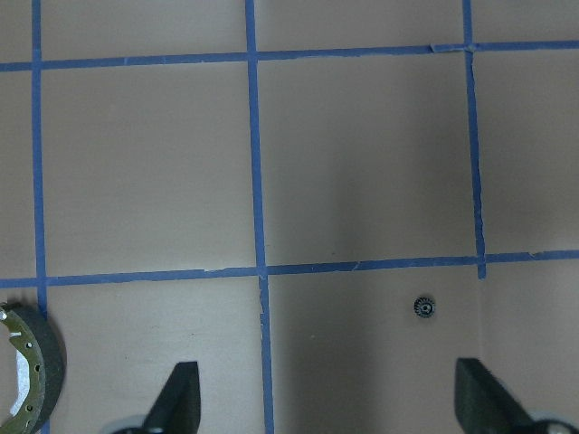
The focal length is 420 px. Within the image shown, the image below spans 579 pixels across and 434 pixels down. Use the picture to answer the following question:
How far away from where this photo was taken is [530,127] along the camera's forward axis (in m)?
0.472

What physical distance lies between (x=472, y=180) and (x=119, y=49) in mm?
421

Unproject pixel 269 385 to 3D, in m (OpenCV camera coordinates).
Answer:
(-0.025, 0.182, 0.457)

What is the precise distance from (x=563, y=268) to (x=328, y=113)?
31.4 centimetres

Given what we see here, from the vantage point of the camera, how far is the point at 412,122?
1.545ft

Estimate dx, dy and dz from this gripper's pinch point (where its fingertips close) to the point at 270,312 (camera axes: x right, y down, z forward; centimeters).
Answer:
(-3.6, 4.5, 30.0)

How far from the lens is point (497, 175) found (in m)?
0.470

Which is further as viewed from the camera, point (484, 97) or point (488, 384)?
point (484, 97)

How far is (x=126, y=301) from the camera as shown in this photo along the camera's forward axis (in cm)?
45.8

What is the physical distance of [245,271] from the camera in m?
0.462

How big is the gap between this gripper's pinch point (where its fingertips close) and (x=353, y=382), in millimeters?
326

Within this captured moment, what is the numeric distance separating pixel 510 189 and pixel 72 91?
50.1cm

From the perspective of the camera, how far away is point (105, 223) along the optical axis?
0.462 m

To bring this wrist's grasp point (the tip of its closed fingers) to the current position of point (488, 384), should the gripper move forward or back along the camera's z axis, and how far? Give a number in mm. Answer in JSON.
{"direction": "back", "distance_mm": 36}

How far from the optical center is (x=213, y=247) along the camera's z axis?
0.462 metres

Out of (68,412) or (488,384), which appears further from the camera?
(68,412)

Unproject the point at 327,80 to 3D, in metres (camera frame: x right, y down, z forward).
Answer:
(0.039, -0.155, 0.472)

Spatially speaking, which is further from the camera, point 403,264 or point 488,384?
point 403,264

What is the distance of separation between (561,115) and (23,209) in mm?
610

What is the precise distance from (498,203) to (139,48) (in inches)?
17.24

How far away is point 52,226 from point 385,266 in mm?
370

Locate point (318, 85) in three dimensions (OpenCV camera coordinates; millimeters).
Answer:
(30, -150, 471)

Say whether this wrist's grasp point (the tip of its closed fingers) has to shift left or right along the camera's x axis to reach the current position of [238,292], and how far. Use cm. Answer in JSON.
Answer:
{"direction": "left", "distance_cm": 7.1}

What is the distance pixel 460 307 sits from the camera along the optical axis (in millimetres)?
463

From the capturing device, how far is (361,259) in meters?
0.464
